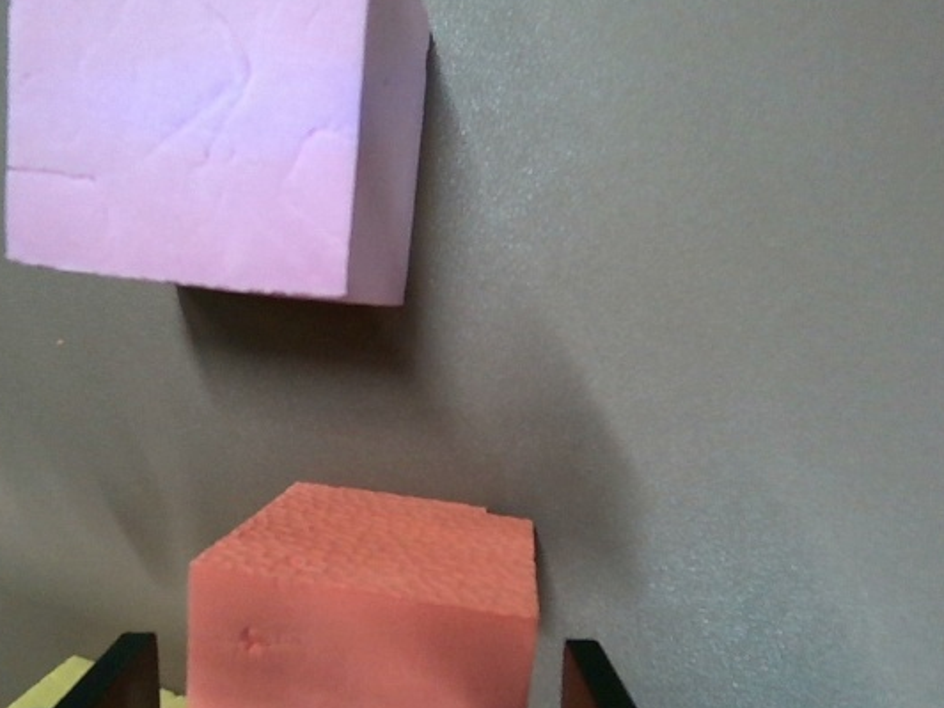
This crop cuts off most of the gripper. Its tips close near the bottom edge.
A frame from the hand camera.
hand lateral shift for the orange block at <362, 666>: 0.3cm to the right
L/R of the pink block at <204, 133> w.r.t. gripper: Left
